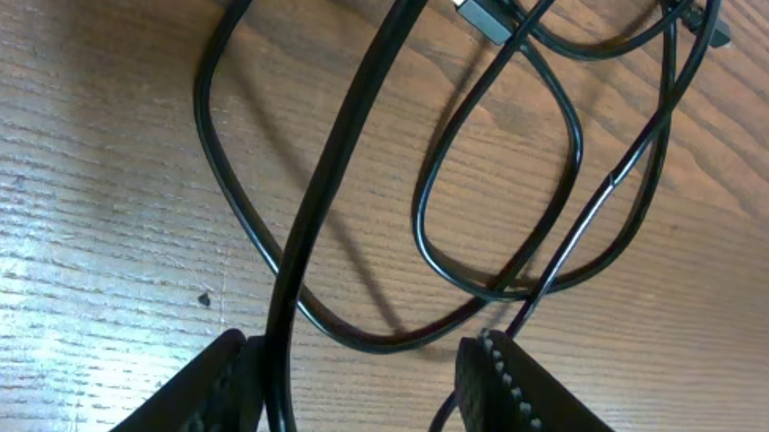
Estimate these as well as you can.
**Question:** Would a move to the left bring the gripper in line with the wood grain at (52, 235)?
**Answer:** Yes.

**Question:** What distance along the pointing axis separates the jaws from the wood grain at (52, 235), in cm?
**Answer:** 4.6 cm.

